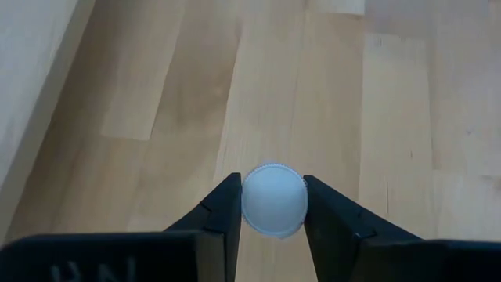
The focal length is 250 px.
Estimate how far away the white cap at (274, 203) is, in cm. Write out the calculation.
Real size ≈ 2.7 cm
Edge pixels: (274, 163), (274, 236)
Size in pixels = 236 − 163 = 73 px
Distance = focal length × real size / size in pixels = 250 × 2.7 / 73 = 9.2 cm
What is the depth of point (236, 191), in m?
0.09
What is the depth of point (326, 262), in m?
0.08
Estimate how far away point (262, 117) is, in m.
0.17
